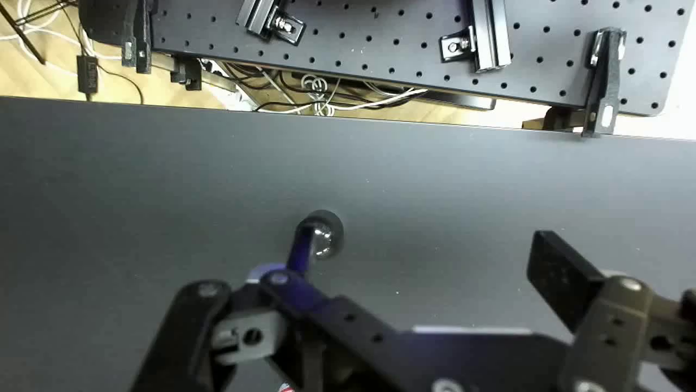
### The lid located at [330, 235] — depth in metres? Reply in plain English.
The camera is separated from the lid located at [330, 235] by 0.459m.

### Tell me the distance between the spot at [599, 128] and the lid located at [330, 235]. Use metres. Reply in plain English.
The segment joining the spot at [599, 128] and the lid located at [330, 235] has a length of 0.313m.

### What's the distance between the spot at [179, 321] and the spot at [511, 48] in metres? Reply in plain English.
The estimated distance from the spot at [511, 48] to the spot at [179, 321] is 0.463m.

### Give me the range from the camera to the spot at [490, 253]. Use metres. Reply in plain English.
The spot at [490, 253] appears at a camera distance of 0.477m.

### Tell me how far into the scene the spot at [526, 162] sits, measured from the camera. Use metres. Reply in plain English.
In this image, the depth of the spot at [526, 162] is roughly 0.453m.

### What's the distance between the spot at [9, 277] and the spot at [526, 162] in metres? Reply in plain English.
The real-world distance between the spot at [9, 277] and the spot at [526, 162] is approximately 0.719m.

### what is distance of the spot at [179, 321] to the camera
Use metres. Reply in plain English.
The depth of the spot at [179, 321] is 0.095m.

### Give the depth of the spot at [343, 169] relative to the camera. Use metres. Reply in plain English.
The spot at [343, 169] lies at roughly 0.483m from the camera.

